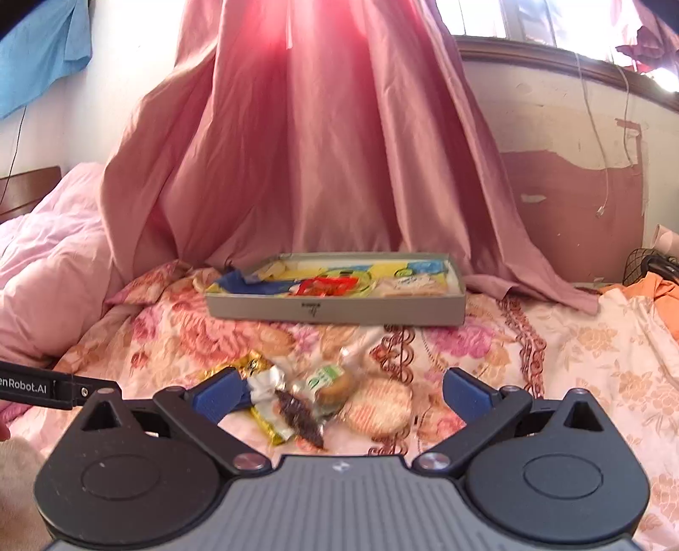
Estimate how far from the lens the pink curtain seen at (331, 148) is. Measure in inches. approximately 22.5in
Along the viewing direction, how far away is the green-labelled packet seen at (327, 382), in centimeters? approximately 32.0cm
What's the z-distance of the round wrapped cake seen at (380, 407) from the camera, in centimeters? approximately 31.4cm
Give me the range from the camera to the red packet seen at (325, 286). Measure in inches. approximately 19.5in
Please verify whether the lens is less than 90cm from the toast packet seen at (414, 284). yep
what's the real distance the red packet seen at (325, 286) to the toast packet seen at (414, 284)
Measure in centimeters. approximately 16.1cm
